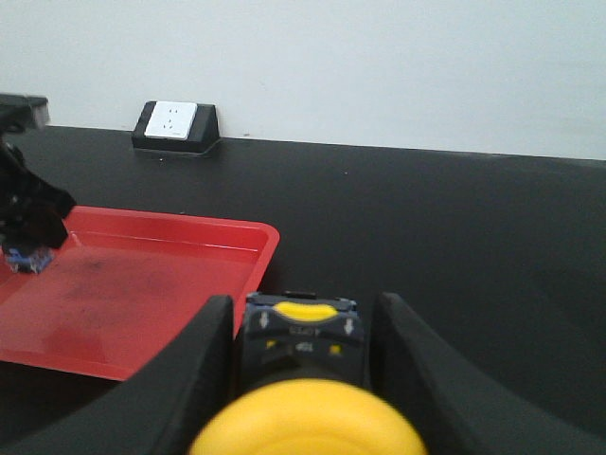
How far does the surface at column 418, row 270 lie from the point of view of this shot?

57.0 cm

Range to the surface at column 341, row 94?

87.5 cm

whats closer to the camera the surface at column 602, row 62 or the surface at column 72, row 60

the surface at column 602, row 62

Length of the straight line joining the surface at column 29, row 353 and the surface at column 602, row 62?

88.3 cm

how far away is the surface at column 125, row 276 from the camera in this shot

56.8 cm

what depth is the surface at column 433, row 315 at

50.3 cm

